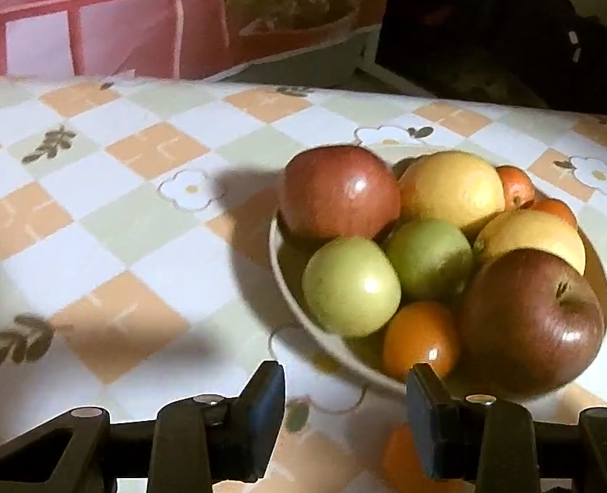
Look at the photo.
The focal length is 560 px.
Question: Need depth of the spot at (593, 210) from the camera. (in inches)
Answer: approx. 15.2 in

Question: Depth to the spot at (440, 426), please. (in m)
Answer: approx. 0.108 m

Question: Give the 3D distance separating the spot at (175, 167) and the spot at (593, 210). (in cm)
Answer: approx. 31.2 cm

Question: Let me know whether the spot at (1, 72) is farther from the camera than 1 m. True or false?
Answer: false

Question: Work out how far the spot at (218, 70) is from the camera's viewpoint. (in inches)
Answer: approx. 41.1 in

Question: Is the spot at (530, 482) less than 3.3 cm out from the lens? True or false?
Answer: false

